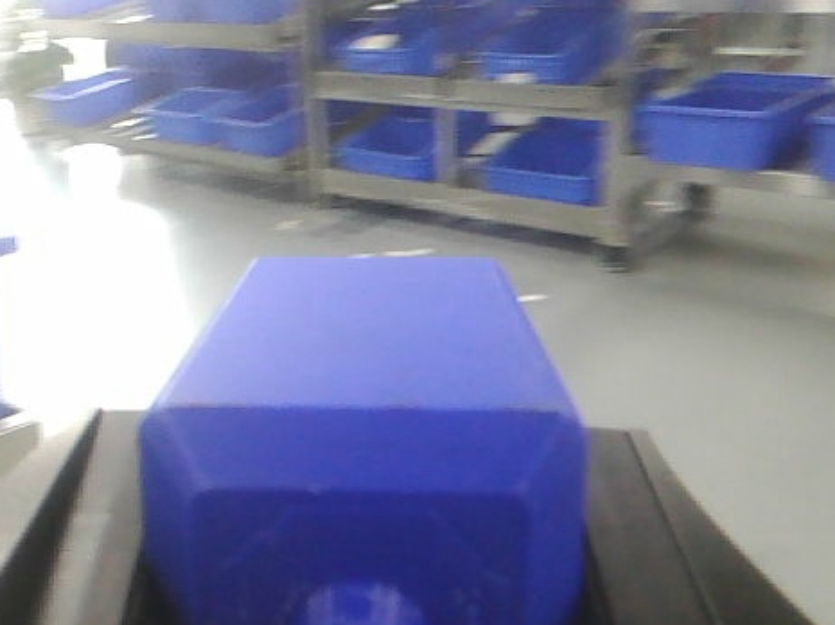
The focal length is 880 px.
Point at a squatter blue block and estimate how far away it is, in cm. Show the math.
Pixel: (363, 449)
Opposite edges: (146, 509), (582, 509)
Span in the image = 582 − 146 = 436 px
Real span ≈ 4.3 cm
Depth = focal length × real span ÷ span in the image = 880 × 4.3 ÷ 436 = 8.7 cm
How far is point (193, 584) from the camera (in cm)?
8.5
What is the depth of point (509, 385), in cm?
9.2
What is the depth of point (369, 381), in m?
0.09
